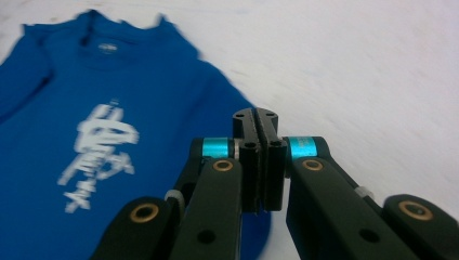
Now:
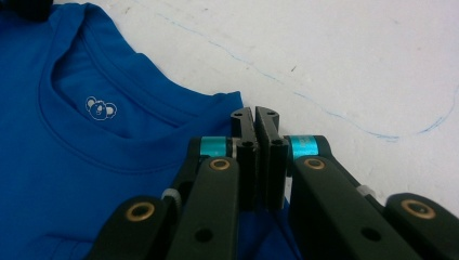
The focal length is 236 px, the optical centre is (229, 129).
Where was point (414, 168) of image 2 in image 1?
[255, 20]
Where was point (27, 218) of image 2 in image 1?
[88, 98]
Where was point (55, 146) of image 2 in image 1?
[92, 71]
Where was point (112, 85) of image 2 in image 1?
[111, 38]
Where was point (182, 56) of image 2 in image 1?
[143, 19]
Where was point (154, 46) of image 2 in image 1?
[128, 20]
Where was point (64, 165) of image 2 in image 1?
[98, 76]
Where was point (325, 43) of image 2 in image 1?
out of view
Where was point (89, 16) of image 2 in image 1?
[94, 18]
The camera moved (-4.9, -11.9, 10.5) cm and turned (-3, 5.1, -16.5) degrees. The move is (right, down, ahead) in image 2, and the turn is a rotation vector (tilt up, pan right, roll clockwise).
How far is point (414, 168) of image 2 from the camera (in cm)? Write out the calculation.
Same point in image 1: (255, 20)
Lens distortion: small
Without the rotation = (255, 20) rotated by (3, -5.1, 16.5) degrees = (267, 15)
Shift in y = 15 - 168 = -153 px
Pixels from centre = 15 - 129 = -114 px
Depth = (focal length * move down - pixels from centre * move ahead) / shift = (236 * (-11.9) - (-114) * 10.5) / (-153) = (-2808.4 - (-1197)) / (-153) = -1611.4 / (-153) = 10.5 cm
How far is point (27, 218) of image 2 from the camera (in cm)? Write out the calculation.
Same point in image 1: (88, 98)
Lens distortion: small
Without the rotation = (88, 98) rotated by (3, -5.1, 16.5) degrees = (74, 38)
Shift in y = 38 - 218 = -180 px
Pixels from centre = 38 - 129 = -91 px
Depth = (focal length * move down - pixels from centre * move ahead) / shift = (236 * (-11.9) - (-91) * 10.5) / (-180) = (-2808.4 - (-955.5)) / (-180) = -1852.9 / (-180) = 10.3 cm
